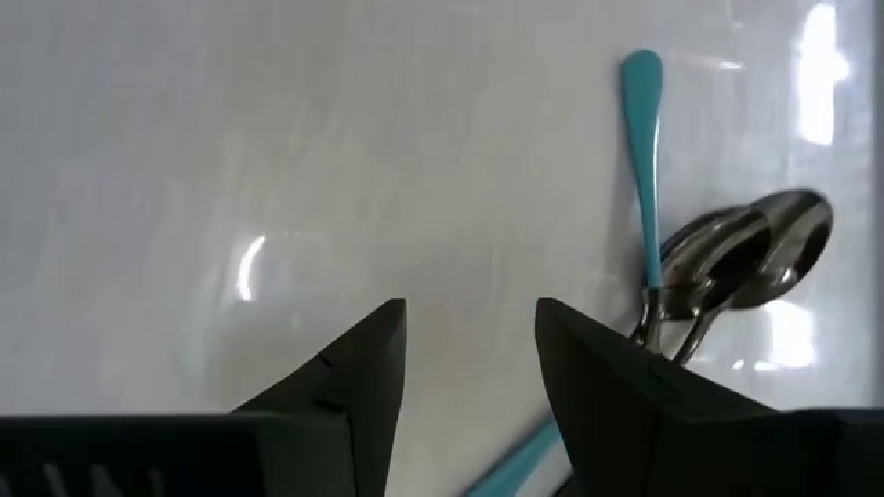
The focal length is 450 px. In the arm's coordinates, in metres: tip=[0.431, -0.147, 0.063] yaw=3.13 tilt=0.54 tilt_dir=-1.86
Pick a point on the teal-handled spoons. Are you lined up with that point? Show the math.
Teal-handled spoons: pixel (649, 180)
Going straight down, the gripper lands at: (444, 322)
Gap right in the image ≈ 0.084 m
Gap up in the image ≈ 0.057 m
Image right, in the arm's axes = (cos(yaw), sin(yaw)) = (cos(3.13), sin(3.13)) = (-1.000, 0.012)
Image up, in the arm's axes = (-sin(yaw), cos(yaw)) = (-0.012, -1.000)
Move = gap right · image right + gap up · image up = 0.084 · (-1.000, 0.012) + 0.057 · (-0.012, -1.000) = (-0.085, -0.056) m
New position = tip + move = (0.431, -0.147) + (-0.085, -0.056) = (0.346, -0.203) m
Length of the move = √((-0.085)² + (-0.056)²) = 0.102 m
Lined up (within 0.02 m)? 0.102 ≥ 0.02, so no
